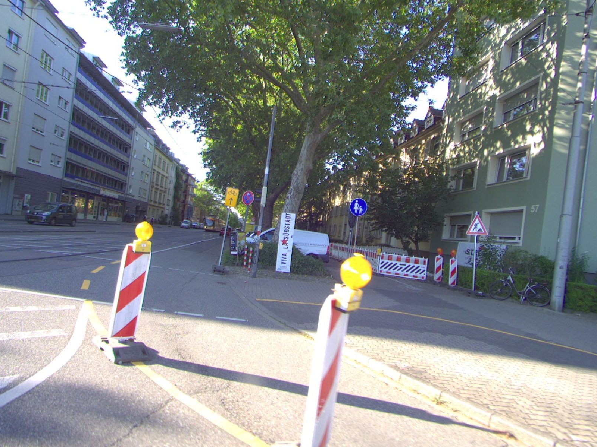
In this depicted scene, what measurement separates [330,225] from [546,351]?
182 ft

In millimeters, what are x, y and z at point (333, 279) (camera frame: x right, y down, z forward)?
(1380, 2193, 14868)

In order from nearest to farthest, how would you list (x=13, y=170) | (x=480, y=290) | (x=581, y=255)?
(x=480, y=290)
(x=581, y=255)
(x=13, y=170)

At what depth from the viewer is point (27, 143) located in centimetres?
3101

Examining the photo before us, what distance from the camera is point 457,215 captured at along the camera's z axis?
885 inches

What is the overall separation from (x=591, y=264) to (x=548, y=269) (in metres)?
3.21

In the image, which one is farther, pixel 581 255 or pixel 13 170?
pixel 13 170

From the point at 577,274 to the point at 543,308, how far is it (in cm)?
267

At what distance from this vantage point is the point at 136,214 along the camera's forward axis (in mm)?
67836

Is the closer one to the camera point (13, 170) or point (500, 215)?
point (500, 215)

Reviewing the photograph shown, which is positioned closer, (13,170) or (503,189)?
(503,189)

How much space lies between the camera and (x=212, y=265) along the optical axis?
15310 millimetres

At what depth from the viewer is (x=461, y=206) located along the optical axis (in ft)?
72.7

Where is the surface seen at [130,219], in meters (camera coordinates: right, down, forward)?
(-26.48, -0.58, 56.73)

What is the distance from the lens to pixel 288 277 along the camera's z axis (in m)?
13.8

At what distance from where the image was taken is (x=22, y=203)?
30926 millimetres

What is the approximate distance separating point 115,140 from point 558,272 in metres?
56.6

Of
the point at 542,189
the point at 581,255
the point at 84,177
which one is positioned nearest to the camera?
the point at 581,255

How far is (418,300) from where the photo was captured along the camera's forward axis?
11432mm

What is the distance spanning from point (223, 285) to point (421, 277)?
10.2 meters

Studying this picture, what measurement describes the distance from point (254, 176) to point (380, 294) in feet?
99.0

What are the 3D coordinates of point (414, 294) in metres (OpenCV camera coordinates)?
(4.02, 2.37, 12.94)

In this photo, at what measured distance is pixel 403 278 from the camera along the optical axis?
17.8 metres
